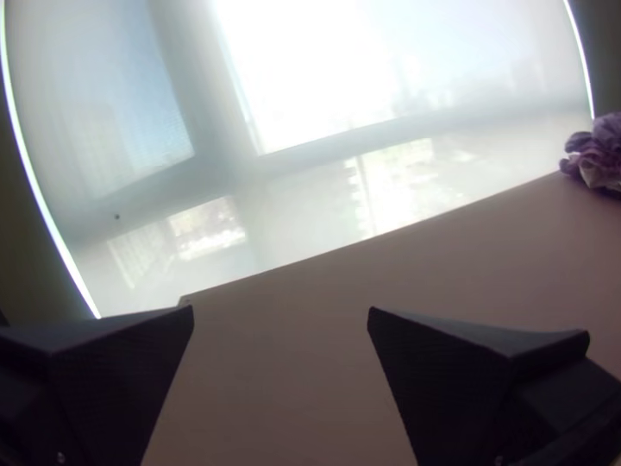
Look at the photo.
Depth reading at the spot at column 426, row 411?
Close to 0.069 metres.
Camera distance of the spot at column 146, row 250?
0.672 metres from the camera.
which one closer to camera, the spot at column 172, row 103 or the spot at column 396, row 370?
The spot at column 396, row 370 is closer.
How far does the spot at column 285, row 235 lie from the point of view of this shot?
Roughly 0.710 metres from the viewpoint.
Of the two, the spot at column 91, row 149 and the spot at column 458, row 313, which is closest to the camera?
The spot at column 458, row 313, I think.
